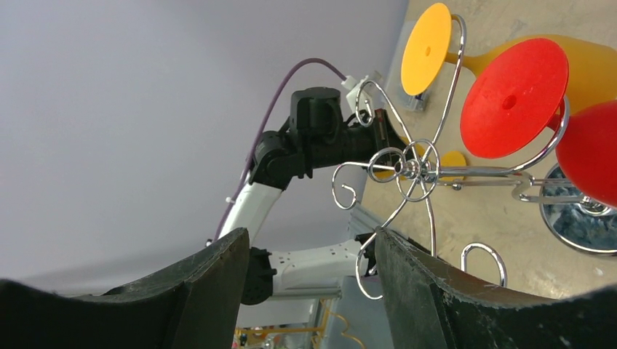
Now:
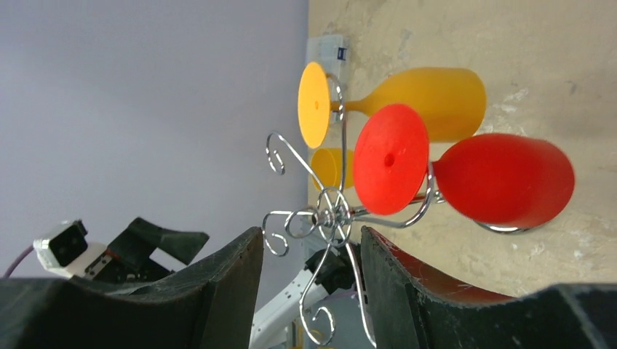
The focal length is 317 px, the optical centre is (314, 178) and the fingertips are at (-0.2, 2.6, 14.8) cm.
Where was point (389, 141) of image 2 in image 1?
[513, 82]
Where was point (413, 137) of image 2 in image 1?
[547, 74]
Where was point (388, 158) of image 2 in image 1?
[507, 101]
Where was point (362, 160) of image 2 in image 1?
[473, 106]
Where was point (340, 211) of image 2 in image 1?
[426, 166]
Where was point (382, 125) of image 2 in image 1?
[506, 66]
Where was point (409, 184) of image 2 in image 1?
[532, 124]
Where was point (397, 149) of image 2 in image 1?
[522, 89]
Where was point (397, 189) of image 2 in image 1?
[515, 130]
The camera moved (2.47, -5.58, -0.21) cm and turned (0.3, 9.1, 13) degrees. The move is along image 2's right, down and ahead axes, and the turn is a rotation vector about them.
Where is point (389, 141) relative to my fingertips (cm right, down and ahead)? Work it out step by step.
In image 1: (513, 82)
Lens distortion: small
With the camera's turn undone = (513, 82) rotated by (-0.3, -9.1, -13) degrees = (425, 57)
Parallax in y = 57 - 141 = -84 px
Pixels from centre = 57 - 178 = -121 px
Depth = (focal length * move down - pixels from centre * move ahead) / parallax = (317 * (-5.58) - (-121) * (-0.21)) / (-84) = (-1768.86 - 25.41) / (-84) = -1794.27 / (-84) = 21.4 cm
Right of the camera = (x - centre x) * depth / focal length = (389 - 314) * 21.4 / 317 = 5.1 cm
Down from the camera = (y - centre y) * depth / focal length = (141 - 178) * 21.4 / 317 = -2.5 cm
Offset = (right, down, depth) - fingertips = (5.1, -2.5, 21.4) - (-0.2, 2.6, 14.8) = (5.3, -5.1, 6.6) cm
Between the fingers? no
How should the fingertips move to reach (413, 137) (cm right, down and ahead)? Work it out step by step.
In image 1: (547, 74)
Lens distortion: small
With the camera's turn undone = (547, 74) rotated by (-0.3, -9.1, -13) degrees = (452, 45)
Parallax in y = 45 - 137 = -92 px
Pixels from centre = 45 - 178 = -133 px
Depth = (focal length * move down - pixels from centre * move ahead) / parallax = (317 * (-5.58) - (-133) * (-0.21)) / (-92) = (-1768.86 - 27.93) / (-92) = -1796.79 / (-92) = 19.5 cm
Right of the camera = (x - centre x) * depth / focal length = (413 - 314) * 19.5 / 317 = 6.1 cm
Down from the camera = (y - centre y) * depth / focal length = (137 - 178) * 19.5 / 317 = -2.5 cm
Offset = (right, down, depth) - fingertips = (6.1, -2.5, 19.5) - (-0.2, 2.6, 14.8) = (6.3, -5.1, 4.7) cm
Between the fingers? no
